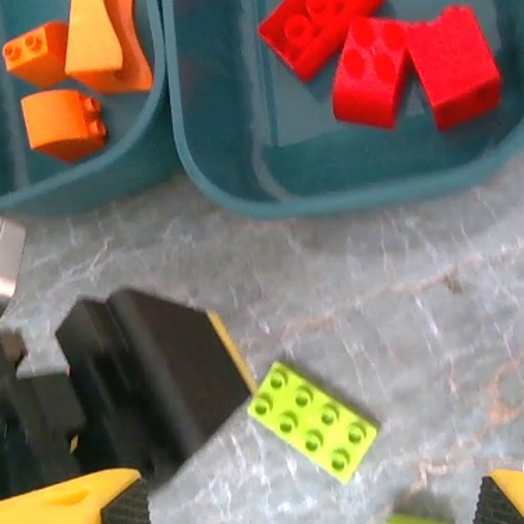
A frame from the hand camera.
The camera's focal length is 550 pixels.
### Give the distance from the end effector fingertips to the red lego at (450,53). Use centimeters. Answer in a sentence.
From the fingertips, the distance to the red lego at (450,53) comes to 21.6 centimeters.

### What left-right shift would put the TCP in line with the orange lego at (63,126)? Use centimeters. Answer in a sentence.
The lateral shift required before the jaws line up with the orange lego at (63,126) is 14.4 centimeters left.

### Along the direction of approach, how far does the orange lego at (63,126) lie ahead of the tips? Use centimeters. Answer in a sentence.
The remaining forward travel before the fingers are even with the orange lego at (63,126) is 25.6 centimeters.

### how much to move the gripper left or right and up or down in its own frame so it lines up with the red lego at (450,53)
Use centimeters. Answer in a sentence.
The in-plane displacement from the gripper axis to the red lego at (450,53) amounts to 6.3 centimeters right and 6.1 centimeters up.

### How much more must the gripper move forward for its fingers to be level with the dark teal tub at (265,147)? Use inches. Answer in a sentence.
Along the tool axis, the dark teal tub at (265,147) sits beyond the tool tip by 9.4 inches.

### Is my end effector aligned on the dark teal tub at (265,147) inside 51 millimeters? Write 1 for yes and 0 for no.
1

